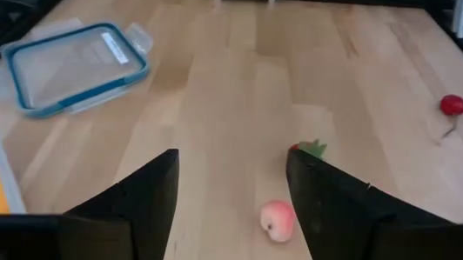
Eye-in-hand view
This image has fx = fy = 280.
Q1. If you push the blue-rimmed lid toward the centre of the photo, on which side of it are you, left or right?
A1. left

Q2. Listing the red cherry at column 454, row 106 and the small pink fruit at column 278, row 216 by position from left to right, someone accidentally reversed the order. Which ended up last, the small pink fruit at column 278, row 216 or the red cherry at column 454, row 106?
A2. the small pink fruit

Q3. Of the blue-rimmed lid and the small pink fruit at column 278, row 216, how many sit further right in the photo than the small pink fruit at column 278, row 216: none or one?
A3. none

Q4. If the wrist turned the camera toward the red cherry at column 454, row 106, would it be turning left or right?
A4. right

